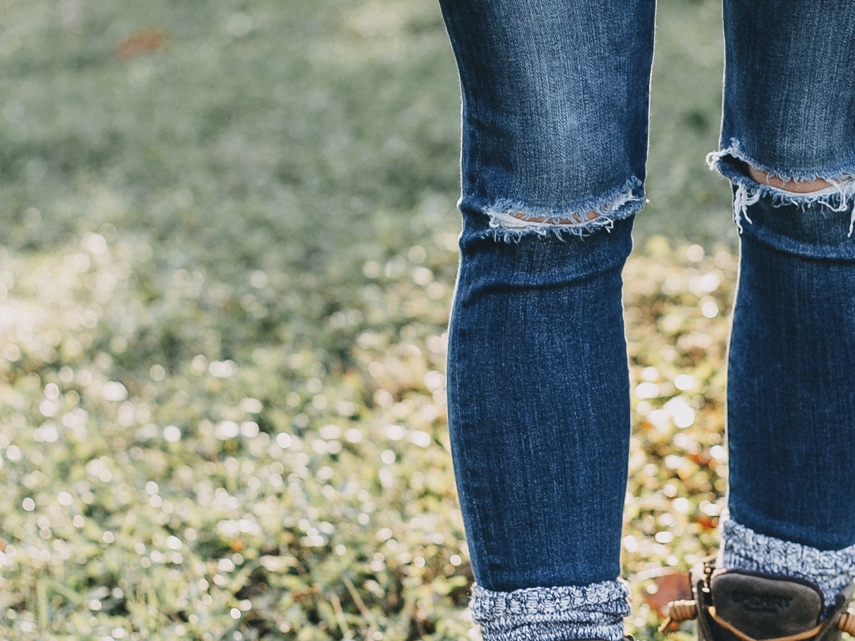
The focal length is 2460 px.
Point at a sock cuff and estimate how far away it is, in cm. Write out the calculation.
Pixel: (548, 616)
Endpoints: (475, 621), (627, 607)
Size in the image = √((627 − 475)² + (621 − 607)²) = 153 px
Real size ≈ 10.4 cm
Distance from the camera = focal length × real size ÷ size in the image = 2460 × 10.4 ÷ 153 = 167.2 cm
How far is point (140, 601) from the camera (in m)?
2.145
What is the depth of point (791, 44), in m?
1.638
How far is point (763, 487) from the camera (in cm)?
177.3
